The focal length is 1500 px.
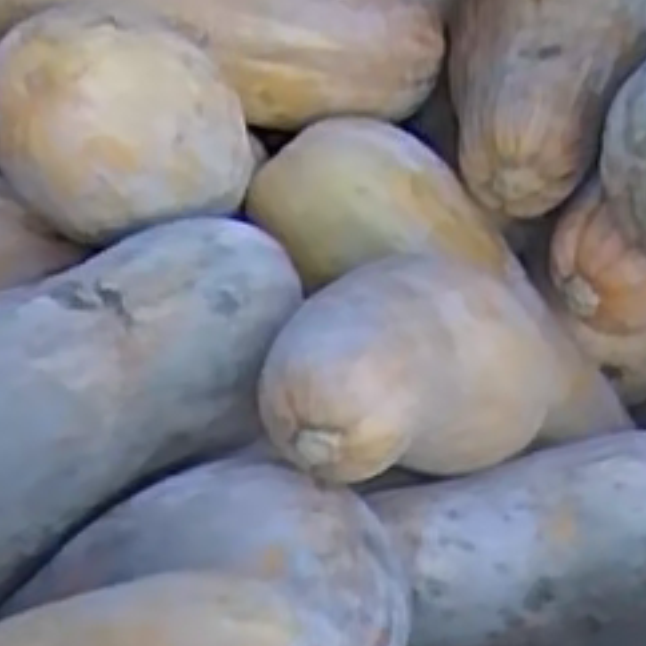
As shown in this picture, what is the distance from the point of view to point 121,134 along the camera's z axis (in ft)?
2.95

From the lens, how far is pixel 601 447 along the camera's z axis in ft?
3.04

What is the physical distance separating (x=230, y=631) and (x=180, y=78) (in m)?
0.46

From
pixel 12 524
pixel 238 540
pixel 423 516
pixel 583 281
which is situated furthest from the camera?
pixel 583 281

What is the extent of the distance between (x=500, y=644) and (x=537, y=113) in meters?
0.36

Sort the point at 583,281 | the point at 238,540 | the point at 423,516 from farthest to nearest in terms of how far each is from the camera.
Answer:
1. the point at 583,281
2. the point at 423,516
3. the point at 238,540

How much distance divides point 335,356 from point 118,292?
0.556 ft

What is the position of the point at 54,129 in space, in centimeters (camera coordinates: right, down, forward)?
(-15.6, -11.2, 89.2)

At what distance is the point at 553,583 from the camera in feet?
2.84

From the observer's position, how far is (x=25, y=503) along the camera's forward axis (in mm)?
788

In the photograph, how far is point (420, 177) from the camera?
1.04 metres

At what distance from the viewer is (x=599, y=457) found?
914mm

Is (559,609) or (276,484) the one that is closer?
(276,484)

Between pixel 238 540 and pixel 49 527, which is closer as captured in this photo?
pixel 238 540

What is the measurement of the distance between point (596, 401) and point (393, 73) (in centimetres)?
28.7

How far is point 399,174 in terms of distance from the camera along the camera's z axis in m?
1.04

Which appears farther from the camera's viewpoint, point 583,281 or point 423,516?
point 583,281

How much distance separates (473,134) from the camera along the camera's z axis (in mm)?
1044

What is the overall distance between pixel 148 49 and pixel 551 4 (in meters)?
0.30

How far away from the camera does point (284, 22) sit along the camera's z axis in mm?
1097

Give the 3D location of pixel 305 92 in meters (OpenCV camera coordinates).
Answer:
(-0.013, -0.168, 1.123)

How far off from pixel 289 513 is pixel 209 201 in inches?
12.28

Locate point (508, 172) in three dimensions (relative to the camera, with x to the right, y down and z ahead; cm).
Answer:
(12.5, -10.1, 102.3)
